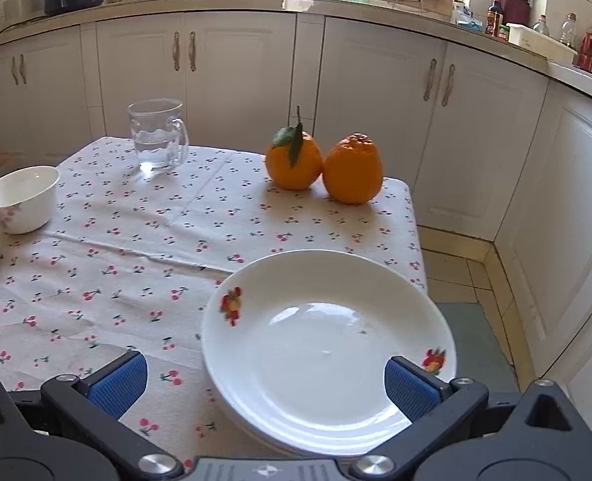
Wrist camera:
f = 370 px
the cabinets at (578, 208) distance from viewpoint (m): 0.765
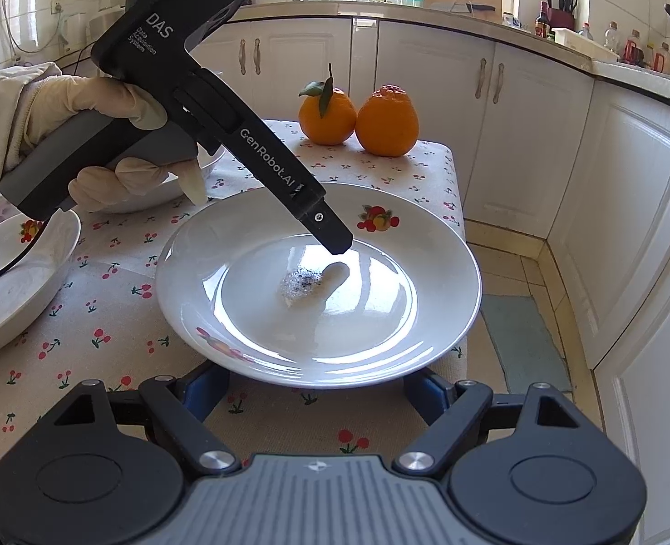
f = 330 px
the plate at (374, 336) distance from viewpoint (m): 0.156
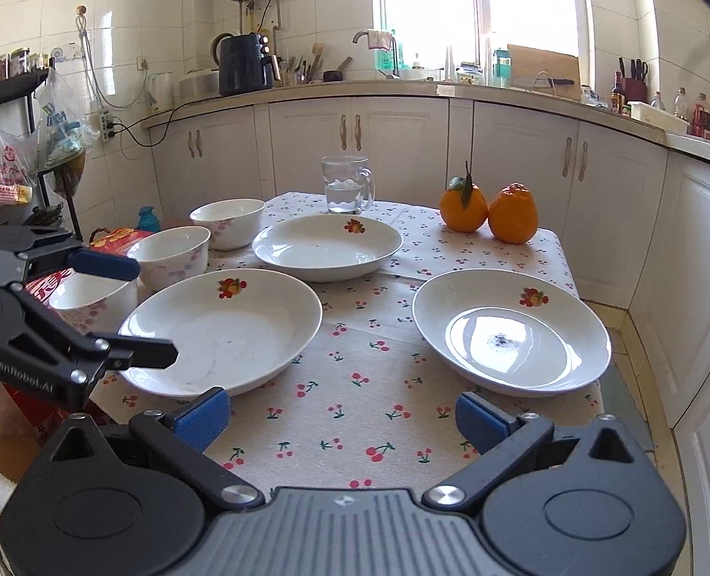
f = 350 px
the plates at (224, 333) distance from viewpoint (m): 0.303
